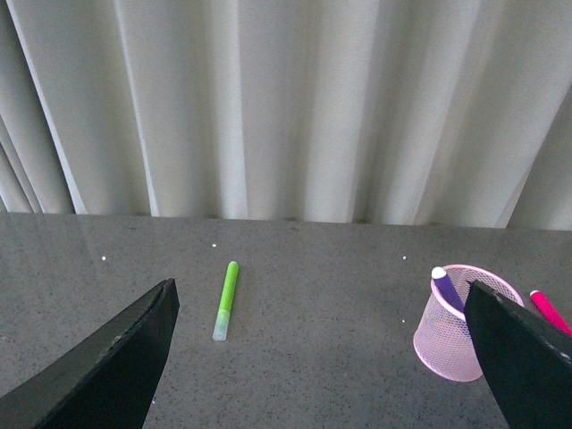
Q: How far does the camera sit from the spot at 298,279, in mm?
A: Somewhere near 526mm.
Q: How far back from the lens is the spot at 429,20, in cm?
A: It's 49.1cm away.
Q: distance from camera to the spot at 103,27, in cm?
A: I'd estimate 50.1cm.
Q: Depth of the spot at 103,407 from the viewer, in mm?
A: The camera is 67mm from the spot at 103,407.
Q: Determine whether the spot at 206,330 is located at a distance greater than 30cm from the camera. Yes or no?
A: yes
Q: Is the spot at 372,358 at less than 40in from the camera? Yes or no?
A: yes
